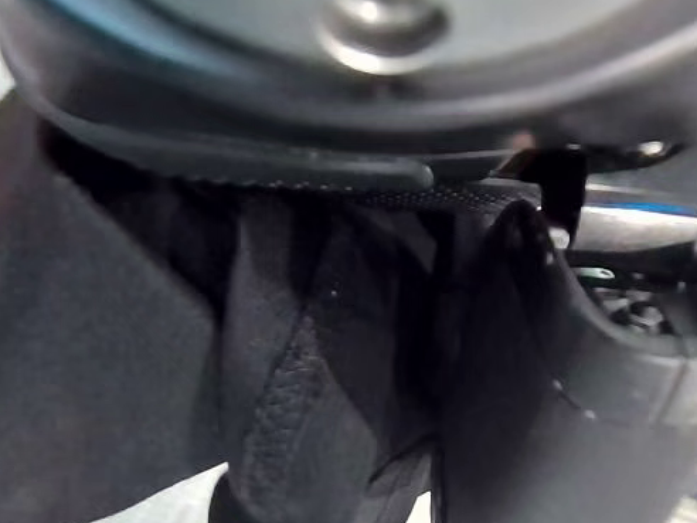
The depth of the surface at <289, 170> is 64 mm.
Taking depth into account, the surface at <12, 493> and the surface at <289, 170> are 65 mm apart.
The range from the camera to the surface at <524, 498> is 59 mm.
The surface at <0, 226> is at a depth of 68 mm.
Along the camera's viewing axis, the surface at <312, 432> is 76 mm out.
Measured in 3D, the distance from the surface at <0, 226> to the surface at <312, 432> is 57 mm.
